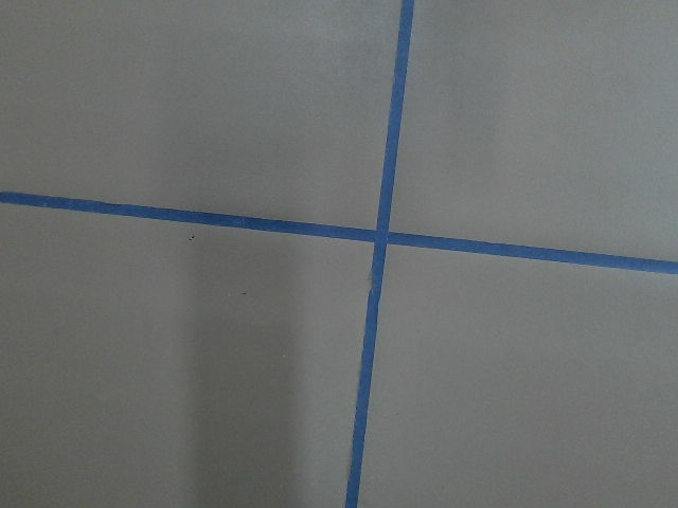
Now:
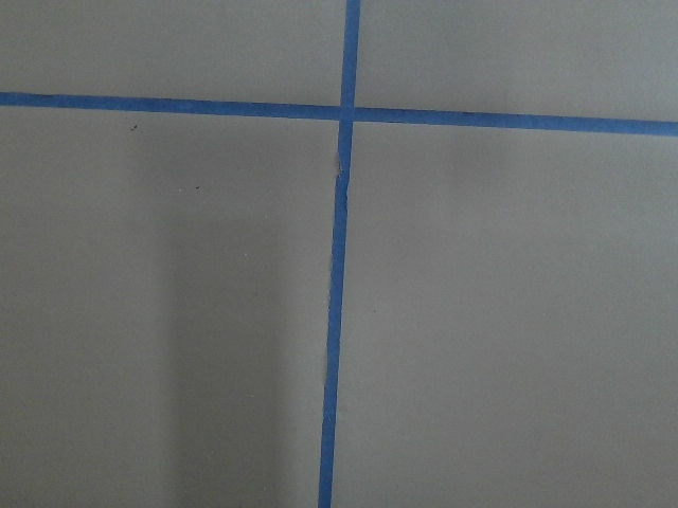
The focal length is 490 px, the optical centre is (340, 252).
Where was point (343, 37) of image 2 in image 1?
[382, 171]
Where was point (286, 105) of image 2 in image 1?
[328, 226]
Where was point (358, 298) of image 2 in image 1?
[383, 402]
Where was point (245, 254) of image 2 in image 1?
[283, 355]
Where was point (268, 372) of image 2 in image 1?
[297, 464]
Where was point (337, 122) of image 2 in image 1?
[372, 243]
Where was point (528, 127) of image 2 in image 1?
[540, 258]
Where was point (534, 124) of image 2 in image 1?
[546, 256]
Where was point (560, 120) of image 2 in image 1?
[569, 253]
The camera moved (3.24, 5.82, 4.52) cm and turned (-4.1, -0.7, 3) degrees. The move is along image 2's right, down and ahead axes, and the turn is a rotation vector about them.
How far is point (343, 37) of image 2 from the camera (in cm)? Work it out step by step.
In image 1: (382, 171)
Lens distortion: small
Without the rotation = (382, 171) rotated by (4.1, 0.7, -3) degrees = (383, 132)
Disparity in y = 132 − 37 = 95 px
Pixels from centre = 132 − 252 = -120 px
Depth = (focal length × move down − pixels from centre × move ahead) / disparity = (490 × 5.82 − (-120) × 4.52) / 95 = (2851.8 − (-542.4)) / 95 = 3394.2 / 95 = 35.7 cm
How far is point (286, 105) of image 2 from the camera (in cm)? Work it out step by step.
In image 1: (328, 226)
Lens distortion: small
Without the rotation = (328, 226) rotated by (4.1, 0.7, -3) degrees = (332, 191)
Disparity in y = 191 − 105 = 86 px
Pixels from centre = 191 − 252 = -61 px
Depth = (focal length × move down − pixels from centre × move ahead) / disparity = (490 × 5.82 − (-61) × 4.52) / 86 = (2851.8 − (-275.72)) / 86 = 3127.52 / 86 = 36.4 cm
